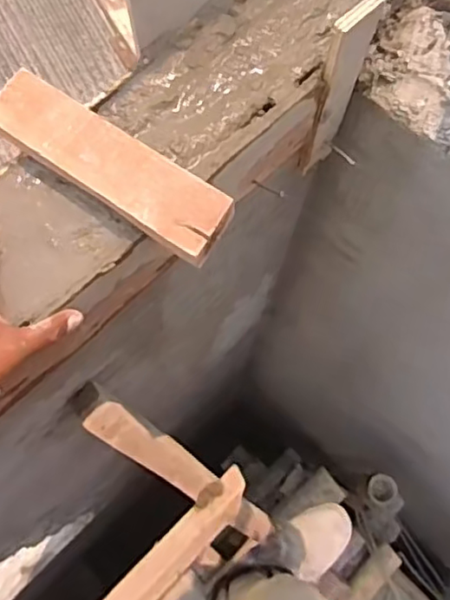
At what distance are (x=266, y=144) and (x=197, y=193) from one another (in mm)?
125

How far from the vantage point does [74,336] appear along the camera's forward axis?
1.940ft

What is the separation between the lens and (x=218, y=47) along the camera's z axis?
0.56 meters

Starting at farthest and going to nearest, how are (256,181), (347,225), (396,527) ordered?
(396,527) → (347,225) → (256,181)

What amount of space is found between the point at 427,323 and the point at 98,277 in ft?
3.64

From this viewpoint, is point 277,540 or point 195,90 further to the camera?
point 277,540

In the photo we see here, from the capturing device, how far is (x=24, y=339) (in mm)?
492

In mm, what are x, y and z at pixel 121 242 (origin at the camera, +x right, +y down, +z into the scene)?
(-88, -52, 525)

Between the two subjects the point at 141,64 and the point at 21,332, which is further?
the point at 141,64

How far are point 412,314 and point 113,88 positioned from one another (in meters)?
1.12

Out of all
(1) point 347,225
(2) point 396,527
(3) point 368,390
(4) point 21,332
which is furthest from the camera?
(2) point 396,527

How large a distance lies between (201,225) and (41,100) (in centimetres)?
18.6

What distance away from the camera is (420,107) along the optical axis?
2.033 feet

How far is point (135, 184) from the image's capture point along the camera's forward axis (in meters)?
0.49

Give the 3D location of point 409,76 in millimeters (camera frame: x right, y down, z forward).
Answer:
(199, -240, 618)

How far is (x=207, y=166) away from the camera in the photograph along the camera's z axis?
540 mm

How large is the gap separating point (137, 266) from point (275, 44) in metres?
0.25

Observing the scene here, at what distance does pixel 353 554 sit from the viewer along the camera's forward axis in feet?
6.09

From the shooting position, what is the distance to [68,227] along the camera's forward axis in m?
0.52

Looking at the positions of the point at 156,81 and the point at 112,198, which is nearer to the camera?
the point at 112,198

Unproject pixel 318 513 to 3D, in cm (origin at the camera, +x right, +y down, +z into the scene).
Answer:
(17.5, 37.7, 126.1)

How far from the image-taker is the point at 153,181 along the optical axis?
1.614ft

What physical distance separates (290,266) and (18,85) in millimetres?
930
